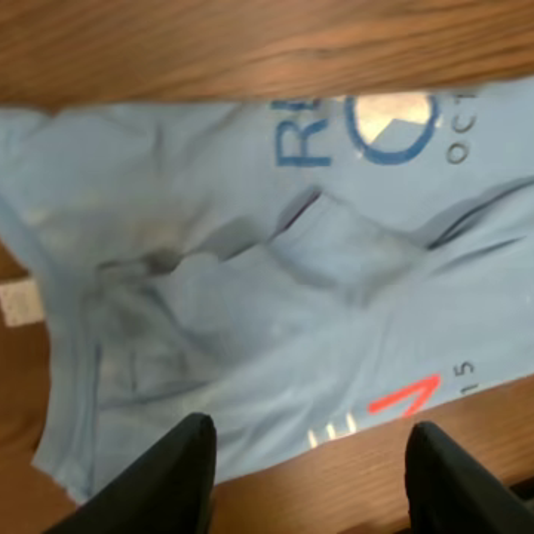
How far is the shirt seen at 358,267 in front of your fingers, counting only the direction they point? I need it in cm. -> 21.5cm.
The gripper needs to line up with the shirt seen at 358,267; what side-to-side move does that take? I need it in cm. -> Right by 2.9cm.
If we only count the gripper's forward direction, how far is the white tag seen at 20,303 from the fingertips? I need it in cm. -> 17.5cm.
